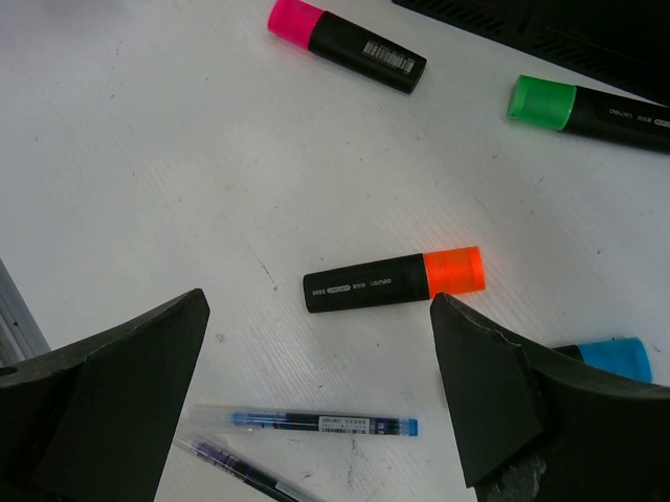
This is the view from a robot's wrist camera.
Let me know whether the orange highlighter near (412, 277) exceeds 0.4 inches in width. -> yep
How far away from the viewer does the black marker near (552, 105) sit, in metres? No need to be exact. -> I'd say 0.23 metres.
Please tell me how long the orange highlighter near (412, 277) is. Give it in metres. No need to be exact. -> 0.10 metres or so.
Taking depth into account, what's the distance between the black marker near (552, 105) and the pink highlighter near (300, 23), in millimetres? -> Approximately 160 millimetres.
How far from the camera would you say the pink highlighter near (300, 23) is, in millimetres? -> Its depth is about 259 millimetres.
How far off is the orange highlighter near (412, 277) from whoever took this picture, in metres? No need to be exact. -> Somewhere near 0.23 metres.
